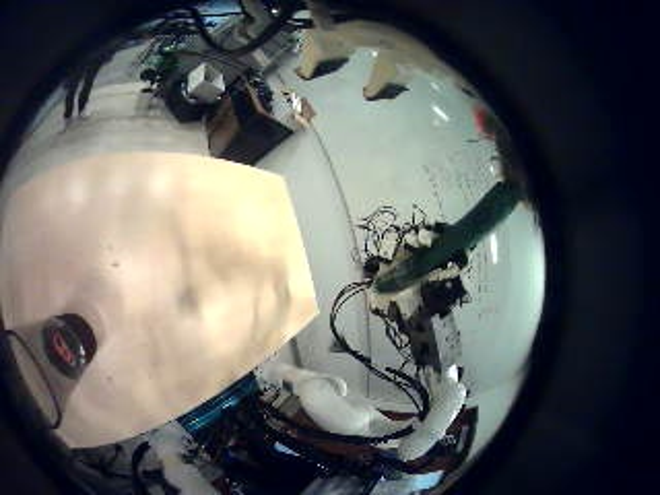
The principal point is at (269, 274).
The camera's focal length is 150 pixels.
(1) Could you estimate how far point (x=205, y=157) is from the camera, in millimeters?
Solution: About 435 mm
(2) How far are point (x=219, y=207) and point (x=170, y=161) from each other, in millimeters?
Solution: About 220 mm
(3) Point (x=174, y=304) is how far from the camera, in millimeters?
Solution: About 344 mm
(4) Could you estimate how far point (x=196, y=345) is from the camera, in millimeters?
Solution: About 367 mm
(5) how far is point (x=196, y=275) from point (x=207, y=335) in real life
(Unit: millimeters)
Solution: About 167 mm
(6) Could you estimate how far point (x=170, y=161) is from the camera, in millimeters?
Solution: About 350 mm
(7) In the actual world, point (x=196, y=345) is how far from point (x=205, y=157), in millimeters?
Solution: About 604 mm
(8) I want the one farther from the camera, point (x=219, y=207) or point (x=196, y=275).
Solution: Point (x=219, y=207)
